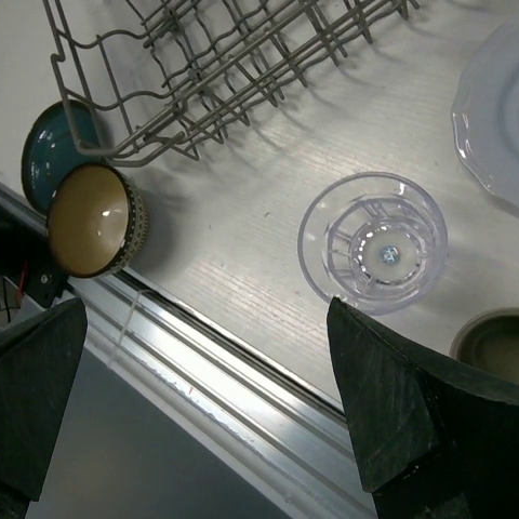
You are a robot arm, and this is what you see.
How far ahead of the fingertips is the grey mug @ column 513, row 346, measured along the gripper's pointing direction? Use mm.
approximately 50 mm
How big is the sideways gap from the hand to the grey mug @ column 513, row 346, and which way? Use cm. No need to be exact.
19 cm right
